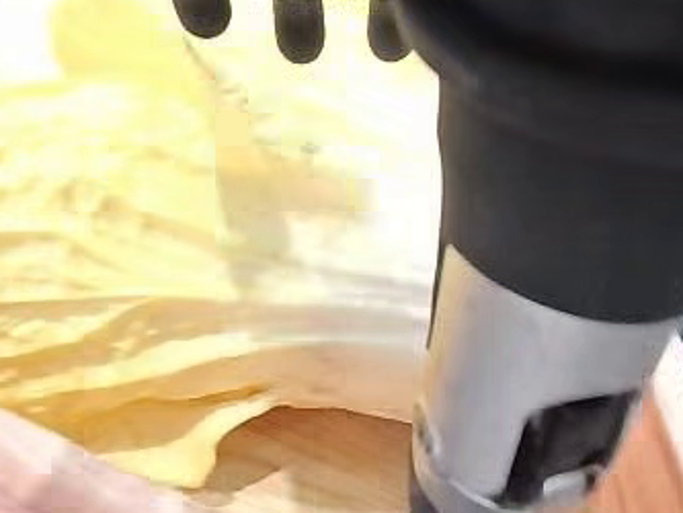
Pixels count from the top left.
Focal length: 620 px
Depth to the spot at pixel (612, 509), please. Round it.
Roughly 15 centimeters from the viewpoint.
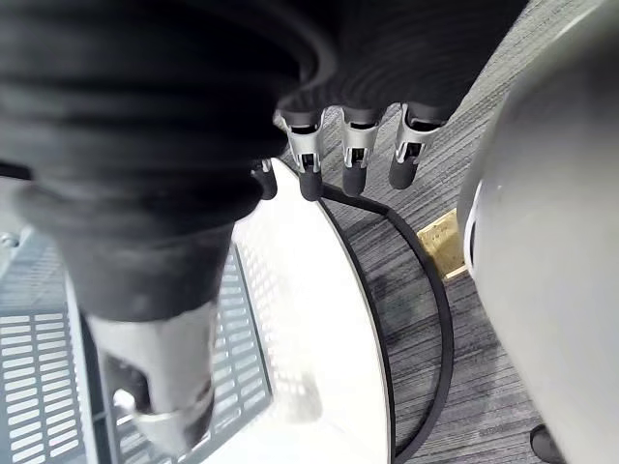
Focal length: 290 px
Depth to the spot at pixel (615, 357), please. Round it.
Roughly 7 centimeters from the viewpoint.
